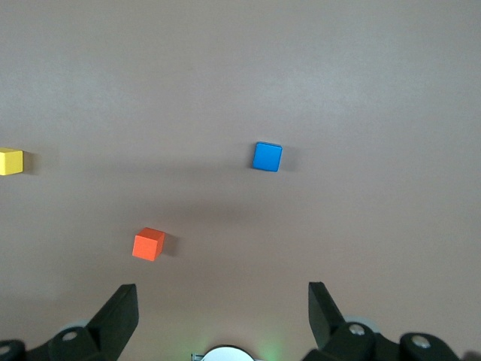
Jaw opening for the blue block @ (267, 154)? 47 millimetres
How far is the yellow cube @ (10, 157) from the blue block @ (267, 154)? I'd say 554 millimetres.
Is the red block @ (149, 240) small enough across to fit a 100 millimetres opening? Yes.
